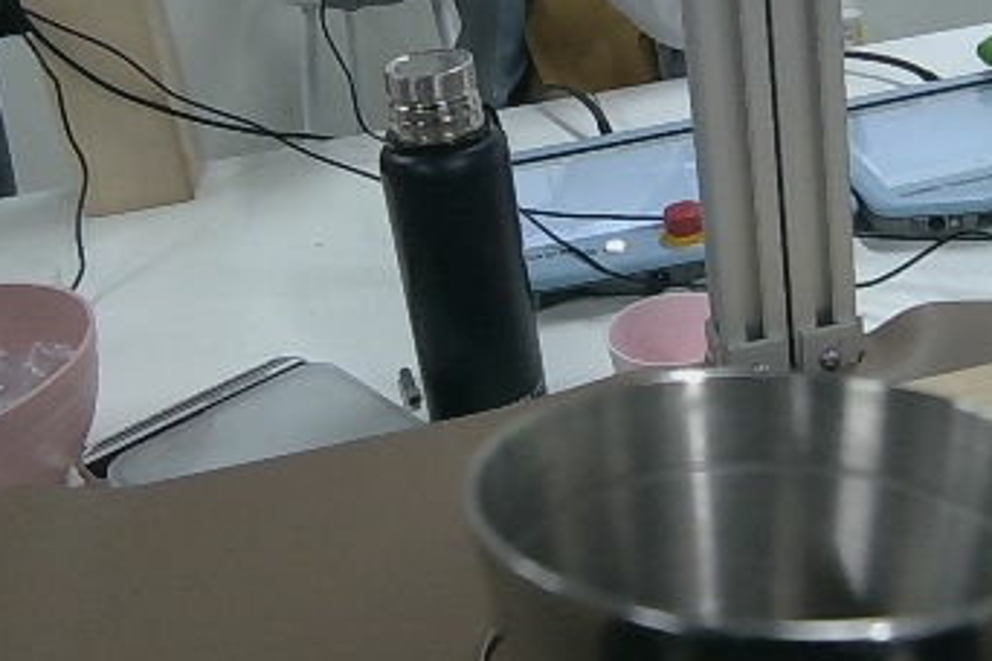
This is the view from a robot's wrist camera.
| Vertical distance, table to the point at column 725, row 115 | 0.134 m |
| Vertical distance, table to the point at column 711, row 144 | 0.122 m |
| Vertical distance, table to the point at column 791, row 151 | 0.113 m |
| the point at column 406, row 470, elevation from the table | 0.000 m |
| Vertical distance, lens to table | 0.342 m |
